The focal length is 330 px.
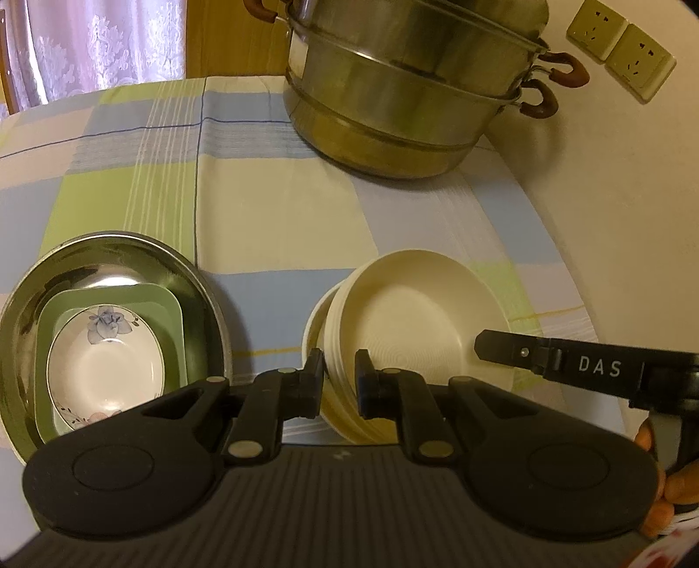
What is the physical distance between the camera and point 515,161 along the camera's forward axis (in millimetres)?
470

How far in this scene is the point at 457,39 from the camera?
0.668 ft

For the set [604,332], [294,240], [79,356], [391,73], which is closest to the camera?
[79,356]

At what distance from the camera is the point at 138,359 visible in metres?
0.202

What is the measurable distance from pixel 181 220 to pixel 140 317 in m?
0.111

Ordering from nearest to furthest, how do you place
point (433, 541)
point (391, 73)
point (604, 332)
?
point (433, 541), point (391, 73), point (604, 332)

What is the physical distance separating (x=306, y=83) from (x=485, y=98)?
179 mm

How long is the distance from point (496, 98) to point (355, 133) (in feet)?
0.498

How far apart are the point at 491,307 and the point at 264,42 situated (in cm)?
47.1

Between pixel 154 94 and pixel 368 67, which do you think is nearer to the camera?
pixel 368 67

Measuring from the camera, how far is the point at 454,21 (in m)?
0.189

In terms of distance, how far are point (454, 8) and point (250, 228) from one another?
10.50 inches

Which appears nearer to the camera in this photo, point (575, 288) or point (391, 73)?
point (391, 73)

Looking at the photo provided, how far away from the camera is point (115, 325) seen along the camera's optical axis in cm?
20.4

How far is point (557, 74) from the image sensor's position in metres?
0.235

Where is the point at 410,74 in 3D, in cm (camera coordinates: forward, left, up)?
(23.5, -5.8, 17.2)

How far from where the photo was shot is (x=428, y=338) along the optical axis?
0.199 metres

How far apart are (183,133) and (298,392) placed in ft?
1.202

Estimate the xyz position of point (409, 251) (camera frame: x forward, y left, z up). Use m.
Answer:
(0.186, -0.040, 0.014)

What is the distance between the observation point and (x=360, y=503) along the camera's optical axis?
0.045 metres

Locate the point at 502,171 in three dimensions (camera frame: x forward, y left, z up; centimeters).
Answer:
(46.1, -26.1, 16.8)

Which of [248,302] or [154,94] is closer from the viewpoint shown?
[248,302]

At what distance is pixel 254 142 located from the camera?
355mm
